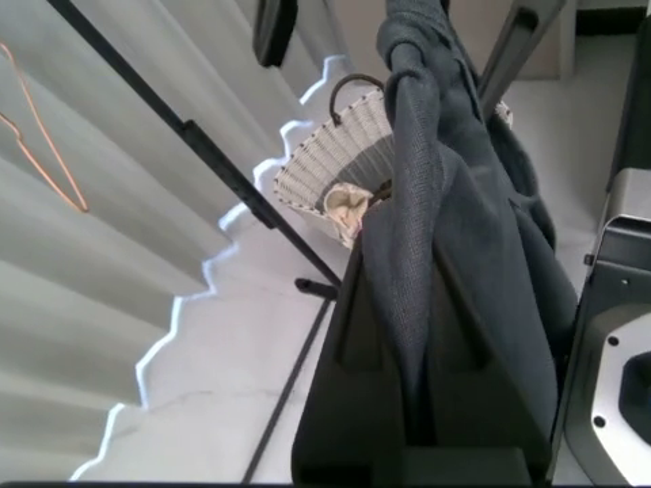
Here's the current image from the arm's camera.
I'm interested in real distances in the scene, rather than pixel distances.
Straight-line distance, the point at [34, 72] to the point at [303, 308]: 0.90 meters.
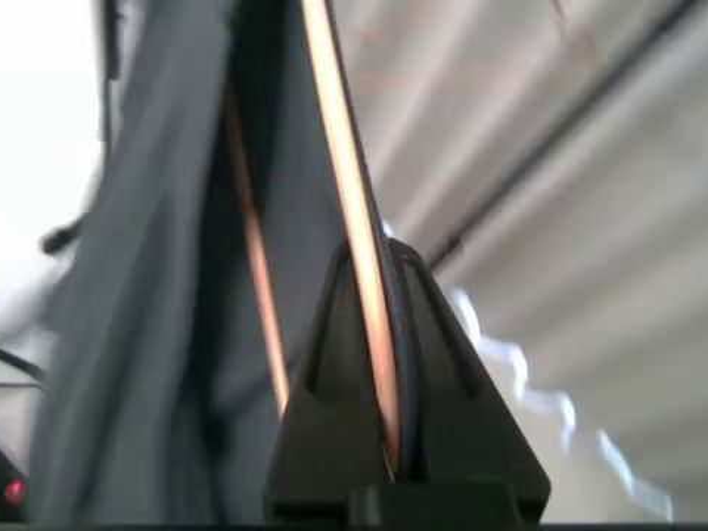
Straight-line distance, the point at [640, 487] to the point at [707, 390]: 0.49 meters.
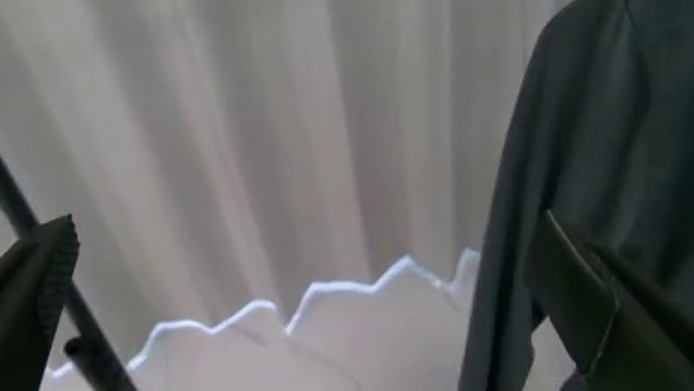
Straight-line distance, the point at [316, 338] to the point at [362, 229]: 0.29 meters.
